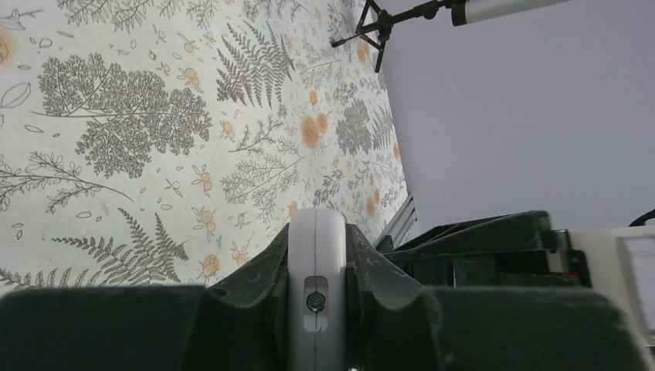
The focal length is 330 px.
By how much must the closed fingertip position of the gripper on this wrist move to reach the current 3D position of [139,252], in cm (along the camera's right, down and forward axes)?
(-14.0, 2.9, 9.8)

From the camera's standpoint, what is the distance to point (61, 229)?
0.207 m

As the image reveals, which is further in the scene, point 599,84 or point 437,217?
point 437,217

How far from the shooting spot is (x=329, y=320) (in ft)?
0.282

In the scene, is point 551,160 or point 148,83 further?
point 551,160

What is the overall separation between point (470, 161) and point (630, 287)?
649 millimetres

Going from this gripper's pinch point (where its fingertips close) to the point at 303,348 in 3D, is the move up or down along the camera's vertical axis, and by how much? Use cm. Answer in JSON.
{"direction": "down", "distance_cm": 2.2}

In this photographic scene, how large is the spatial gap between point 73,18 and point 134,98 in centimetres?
6.0

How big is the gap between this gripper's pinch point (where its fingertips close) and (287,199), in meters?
0.266

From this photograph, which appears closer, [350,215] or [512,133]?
[350,215]

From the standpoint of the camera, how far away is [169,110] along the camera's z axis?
0.920 feet

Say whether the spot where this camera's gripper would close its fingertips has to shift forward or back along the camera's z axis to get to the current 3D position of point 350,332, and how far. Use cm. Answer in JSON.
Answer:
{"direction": "back", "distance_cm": 6.3}

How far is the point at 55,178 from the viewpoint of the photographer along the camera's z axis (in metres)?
0.207

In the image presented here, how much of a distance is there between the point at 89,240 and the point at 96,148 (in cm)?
6.3

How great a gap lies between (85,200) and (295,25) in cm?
35.6

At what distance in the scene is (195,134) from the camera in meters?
0.301

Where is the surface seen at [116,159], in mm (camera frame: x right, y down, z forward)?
(-155, -21, 240)

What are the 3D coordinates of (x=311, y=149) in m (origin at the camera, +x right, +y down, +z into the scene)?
(-0.024, -0.055, 0.469)

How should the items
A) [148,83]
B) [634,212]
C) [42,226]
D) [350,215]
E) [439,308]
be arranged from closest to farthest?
1. [439,308]
2. [42,226]
3. [148,83]
4. [350,215]
5. [634,212]

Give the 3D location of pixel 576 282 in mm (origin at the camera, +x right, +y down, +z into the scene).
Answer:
(133, 50, 177)

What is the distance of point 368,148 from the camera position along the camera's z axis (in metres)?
0.645

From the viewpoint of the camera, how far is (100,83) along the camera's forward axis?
0.771 feet

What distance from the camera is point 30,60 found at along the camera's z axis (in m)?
0.202

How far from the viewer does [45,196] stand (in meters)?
0.201

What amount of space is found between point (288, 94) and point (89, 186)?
10.43 inches

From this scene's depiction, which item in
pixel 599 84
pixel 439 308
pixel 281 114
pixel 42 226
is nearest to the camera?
pixel 439 308

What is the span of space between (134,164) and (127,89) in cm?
5.8
